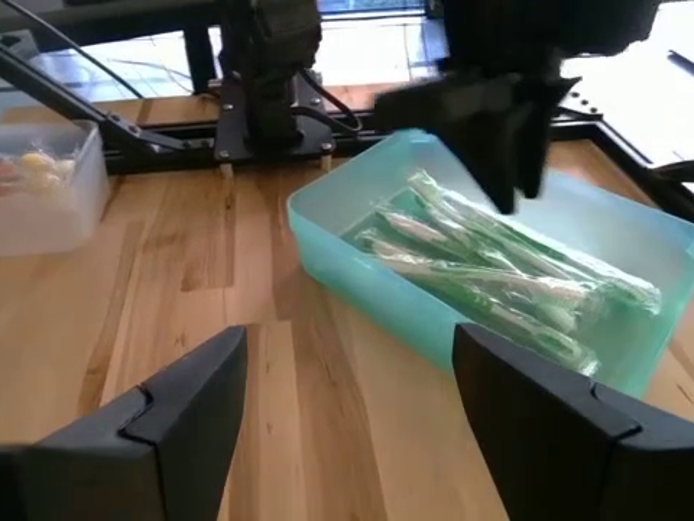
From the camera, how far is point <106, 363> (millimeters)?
322
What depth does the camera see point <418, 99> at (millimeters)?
228
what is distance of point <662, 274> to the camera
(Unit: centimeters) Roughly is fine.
36
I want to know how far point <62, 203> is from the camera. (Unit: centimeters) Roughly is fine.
37
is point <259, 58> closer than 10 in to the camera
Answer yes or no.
No
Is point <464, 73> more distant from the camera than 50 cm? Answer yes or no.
No
